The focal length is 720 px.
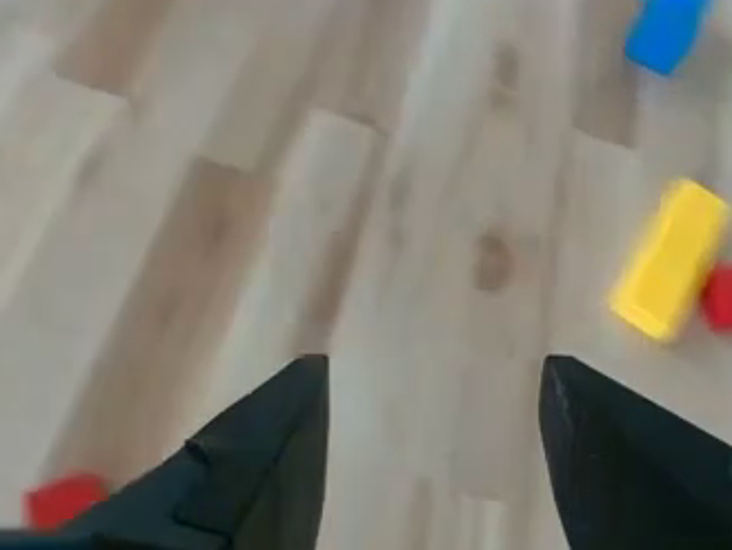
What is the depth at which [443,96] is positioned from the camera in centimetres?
39.2

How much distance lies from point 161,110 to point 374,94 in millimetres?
110

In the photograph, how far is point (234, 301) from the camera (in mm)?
317

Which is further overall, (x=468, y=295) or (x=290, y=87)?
(x=290, y=87)

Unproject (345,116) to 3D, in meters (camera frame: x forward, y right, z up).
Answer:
(0.374, -0.010, 0.082)

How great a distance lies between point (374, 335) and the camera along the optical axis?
32.2cm

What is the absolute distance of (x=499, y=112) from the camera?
39.5 centimetres

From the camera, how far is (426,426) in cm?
30.8

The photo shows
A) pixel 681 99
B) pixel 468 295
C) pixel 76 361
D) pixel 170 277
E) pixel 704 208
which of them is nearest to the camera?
pixel 76 361

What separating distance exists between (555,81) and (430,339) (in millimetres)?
185

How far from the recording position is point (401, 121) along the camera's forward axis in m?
0.380

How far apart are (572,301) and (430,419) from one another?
0.314 feet

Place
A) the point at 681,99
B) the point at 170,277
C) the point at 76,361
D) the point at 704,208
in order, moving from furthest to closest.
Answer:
the point at 681,99, the point at 704,208, the point at 170,277, the point at 76,361

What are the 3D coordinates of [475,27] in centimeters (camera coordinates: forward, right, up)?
(42.2, 6.5, 14.6)

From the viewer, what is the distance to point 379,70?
393mm

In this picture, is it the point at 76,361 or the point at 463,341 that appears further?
the point at 463,341

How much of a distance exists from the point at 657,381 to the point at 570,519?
26.7 cm

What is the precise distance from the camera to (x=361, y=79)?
38.8cm

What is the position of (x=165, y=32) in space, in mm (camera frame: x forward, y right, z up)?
(378, -105, 127)

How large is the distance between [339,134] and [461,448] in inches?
6.57

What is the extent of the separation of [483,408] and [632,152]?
18.1cm

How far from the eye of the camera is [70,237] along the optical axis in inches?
12.47
